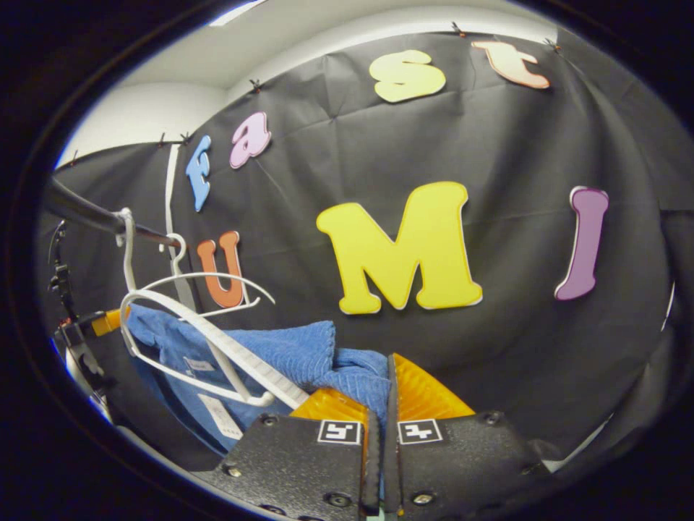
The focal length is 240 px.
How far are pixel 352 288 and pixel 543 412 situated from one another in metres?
0.791

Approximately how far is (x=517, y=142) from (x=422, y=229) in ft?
1.070

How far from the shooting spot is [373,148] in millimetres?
490

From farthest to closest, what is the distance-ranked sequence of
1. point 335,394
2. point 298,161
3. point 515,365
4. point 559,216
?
point 298,161
point 515,365
point 559,216
point 335,394

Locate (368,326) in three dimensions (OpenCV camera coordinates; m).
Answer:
(0.050, 0.186, 0.547)

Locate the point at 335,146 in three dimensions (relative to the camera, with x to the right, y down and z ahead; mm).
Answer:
(-39, -334, 532)

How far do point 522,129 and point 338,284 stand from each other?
61.9cm

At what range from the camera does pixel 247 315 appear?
754mm

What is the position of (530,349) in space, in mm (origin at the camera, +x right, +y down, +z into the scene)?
(429, 243, 382)

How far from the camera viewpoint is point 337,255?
55.1cm

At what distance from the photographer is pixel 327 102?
0.530 meters

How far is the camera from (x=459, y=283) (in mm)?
435

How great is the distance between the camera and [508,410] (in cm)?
42.5

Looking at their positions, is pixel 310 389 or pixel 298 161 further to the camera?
pixel 298 161

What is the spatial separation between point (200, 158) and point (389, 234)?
928 millimetres

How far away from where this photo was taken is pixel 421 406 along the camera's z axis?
73mm

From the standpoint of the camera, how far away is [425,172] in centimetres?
44.2

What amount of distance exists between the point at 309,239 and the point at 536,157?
594 mm

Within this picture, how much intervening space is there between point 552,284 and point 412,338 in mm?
356

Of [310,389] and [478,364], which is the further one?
[478,364]

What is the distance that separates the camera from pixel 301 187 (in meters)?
0.585

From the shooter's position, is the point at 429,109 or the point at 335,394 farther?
the point at 429,109

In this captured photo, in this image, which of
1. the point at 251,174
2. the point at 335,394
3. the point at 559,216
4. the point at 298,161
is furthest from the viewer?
the point at 251,174
